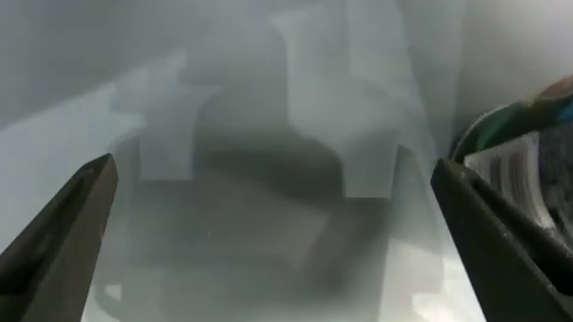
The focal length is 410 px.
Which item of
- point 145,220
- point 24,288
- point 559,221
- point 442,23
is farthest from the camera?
point 442,23

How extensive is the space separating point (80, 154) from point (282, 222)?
75 millimetres

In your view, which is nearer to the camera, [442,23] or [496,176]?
[496,176]

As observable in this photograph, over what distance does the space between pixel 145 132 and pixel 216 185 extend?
0.104 feet

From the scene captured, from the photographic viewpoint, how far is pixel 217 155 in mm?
143

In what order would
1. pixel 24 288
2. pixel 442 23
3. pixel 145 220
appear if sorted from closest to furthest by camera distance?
pixel 24 288, pixel 145 220, pixel 442 23

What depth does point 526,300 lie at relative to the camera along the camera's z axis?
0.09 meters

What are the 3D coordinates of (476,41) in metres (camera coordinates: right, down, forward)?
(0.071, -0.044, 0.163)

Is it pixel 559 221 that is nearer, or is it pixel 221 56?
pixel 559 221

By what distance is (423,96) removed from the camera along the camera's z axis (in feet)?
0.51

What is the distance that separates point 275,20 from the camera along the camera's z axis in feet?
0.51

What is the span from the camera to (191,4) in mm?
153

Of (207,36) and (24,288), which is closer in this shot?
(24,288)

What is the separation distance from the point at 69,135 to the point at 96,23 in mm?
44

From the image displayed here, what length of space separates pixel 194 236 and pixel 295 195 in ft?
0.12

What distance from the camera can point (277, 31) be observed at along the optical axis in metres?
0.15

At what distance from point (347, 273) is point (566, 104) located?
0.257ft

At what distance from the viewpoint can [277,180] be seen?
14.3cm

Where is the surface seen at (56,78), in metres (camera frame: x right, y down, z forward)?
(-0.083, -0.030, 0.141)

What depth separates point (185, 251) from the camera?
0.13m

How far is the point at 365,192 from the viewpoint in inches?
5.74

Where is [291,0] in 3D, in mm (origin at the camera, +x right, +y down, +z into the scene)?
(1, -60, 158)
